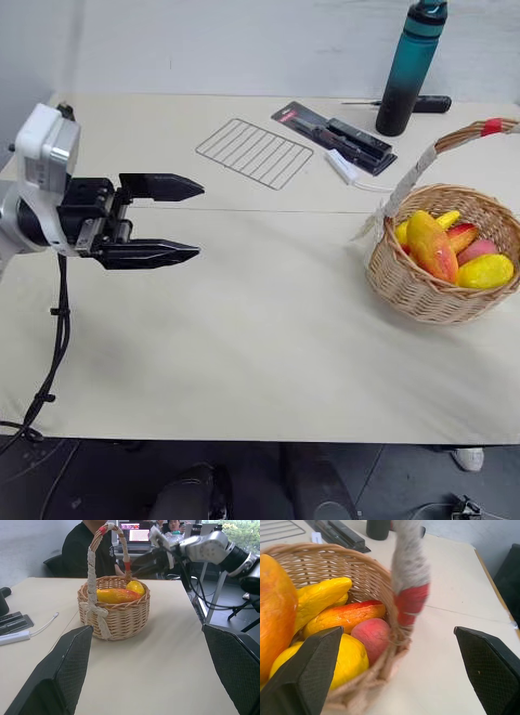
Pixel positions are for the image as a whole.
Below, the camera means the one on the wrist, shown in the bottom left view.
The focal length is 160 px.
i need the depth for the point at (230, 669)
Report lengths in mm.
I'd say 74 mm.
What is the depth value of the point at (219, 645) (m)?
0.084 m or so.
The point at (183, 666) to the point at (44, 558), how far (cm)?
approx 93.6 cm
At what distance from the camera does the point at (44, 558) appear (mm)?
I'd say 906 mm.
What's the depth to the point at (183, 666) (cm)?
Looks like 34.2 cm.
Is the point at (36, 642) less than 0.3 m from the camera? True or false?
False
